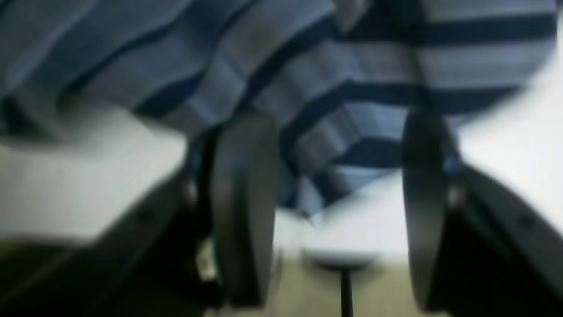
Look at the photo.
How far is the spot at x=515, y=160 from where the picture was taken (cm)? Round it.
21 cm

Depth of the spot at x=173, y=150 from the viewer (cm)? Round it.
24 cm

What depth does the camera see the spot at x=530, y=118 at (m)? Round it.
0.21 m

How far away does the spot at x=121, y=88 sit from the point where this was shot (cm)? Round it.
22 cm

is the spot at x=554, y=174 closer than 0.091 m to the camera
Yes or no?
no

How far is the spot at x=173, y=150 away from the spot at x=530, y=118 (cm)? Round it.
18 cm

